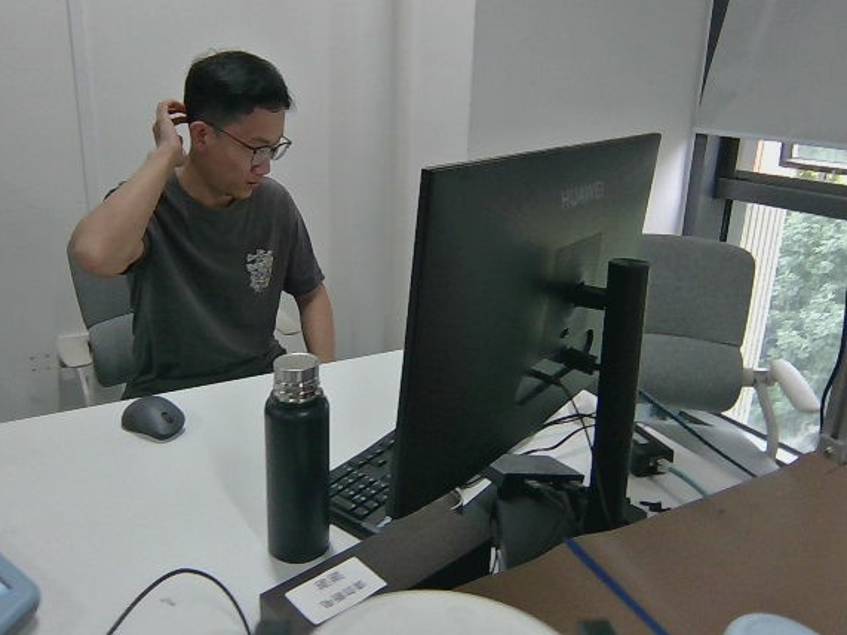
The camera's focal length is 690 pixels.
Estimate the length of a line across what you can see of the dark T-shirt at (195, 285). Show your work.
Actual size ~ 42.5 cm
Edge pixels: (131, 285), (316, 287)
Size in the image = sqrt((316 - 131)**2 + (287 - 285)**2) = 185 px
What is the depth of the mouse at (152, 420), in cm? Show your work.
Actual size ~ 6.7 cm
Edge pixels: (147, 437), (161, 396)
Size in the image = sqrt((161 - 147)**2 + (437 - 396)**2) = 43 px
Distance from the camera = focal length * actual size / size in the image = 690 * 6.7 / 43 = 107.5 cm
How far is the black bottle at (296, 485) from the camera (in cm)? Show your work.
Actual size ~ 23.1 cm
Edge pixels: (296, 353), (296, 561)
Size in the image = 561 - 353 = 208 px
Distance from the camera = focal length * actual size / size in the image = 690 * 23.1 / 208 = 76.6 cm
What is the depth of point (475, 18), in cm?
182.8
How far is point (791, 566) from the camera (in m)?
0.605
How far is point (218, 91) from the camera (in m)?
1.212
